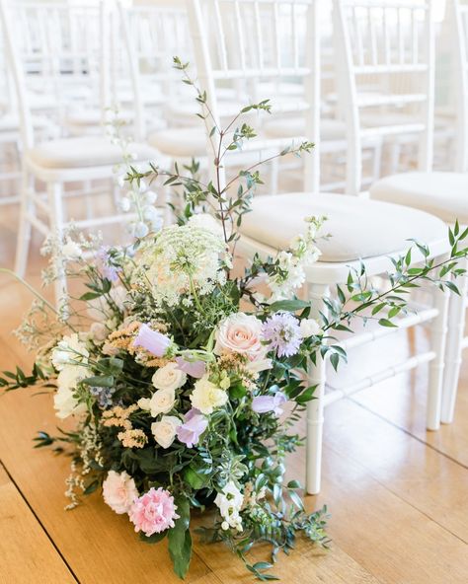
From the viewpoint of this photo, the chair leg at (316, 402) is 179.2 centimeters away.
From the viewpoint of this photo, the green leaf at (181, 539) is 163.7 centimeters away.
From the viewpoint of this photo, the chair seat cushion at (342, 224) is 178.8 centimeters away.
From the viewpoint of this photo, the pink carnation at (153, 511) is 163.2 centimeters away.
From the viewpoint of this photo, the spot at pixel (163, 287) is 161.1 centimeters away.
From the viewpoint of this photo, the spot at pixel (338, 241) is 173.6 centimeters away.
